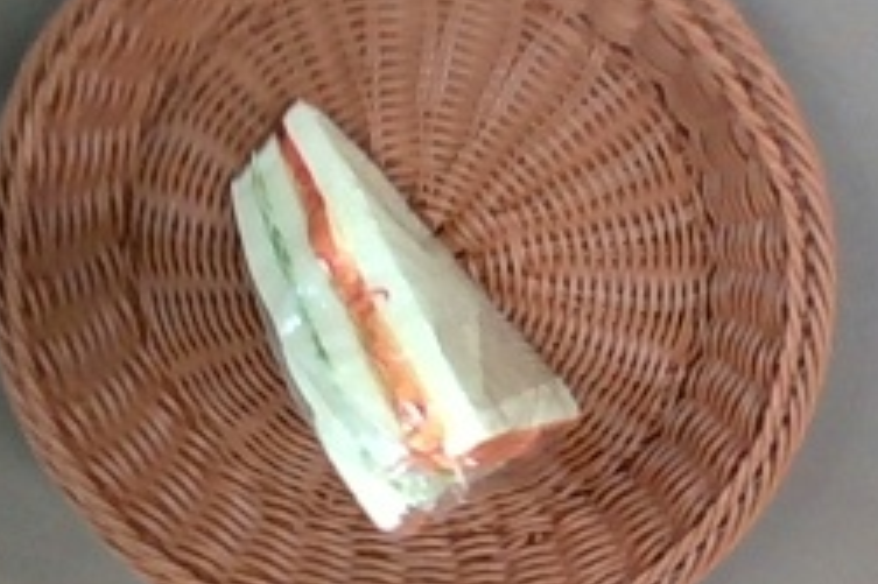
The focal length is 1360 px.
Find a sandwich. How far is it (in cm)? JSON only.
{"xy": [397, 323], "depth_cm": 41.9}
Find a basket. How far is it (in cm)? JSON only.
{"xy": [145, 47], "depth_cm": 46.8}
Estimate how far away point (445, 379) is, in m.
0.41
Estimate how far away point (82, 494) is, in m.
0.49
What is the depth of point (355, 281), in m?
0.43
